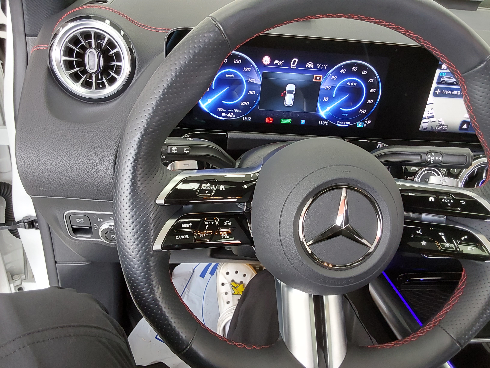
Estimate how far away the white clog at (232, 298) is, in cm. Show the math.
Edge pixels: (249, 264), (217, 333)
Physical size ~ 18.4 cm
Apparent size = sqrt((249 - 217)**2 + (333 - 264)**2) = 76 px
Focal length ~ 400 px
Depth = focal length * physical size / apparent size = 400 * 18.4 / 76 = 96.8 cm
